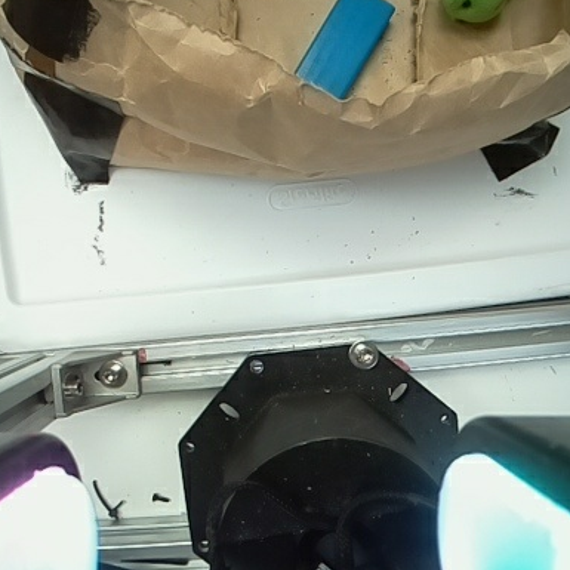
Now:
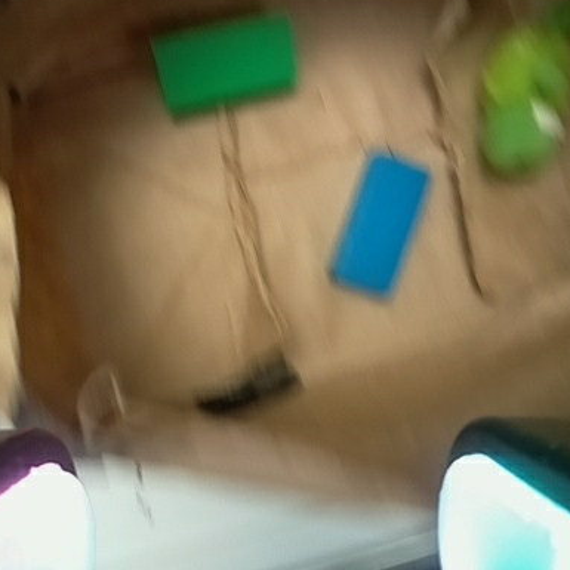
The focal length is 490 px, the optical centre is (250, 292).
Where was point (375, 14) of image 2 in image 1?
out of view
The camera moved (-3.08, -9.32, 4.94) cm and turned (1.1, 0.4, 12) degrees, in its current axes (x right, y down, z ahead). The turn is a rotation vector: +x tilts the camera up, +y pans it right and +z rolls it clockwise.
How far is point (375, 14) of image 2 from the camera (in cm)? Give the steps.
Same point in image 1: out of view, so can't triangulate
Depth ≈ 25.8 cm
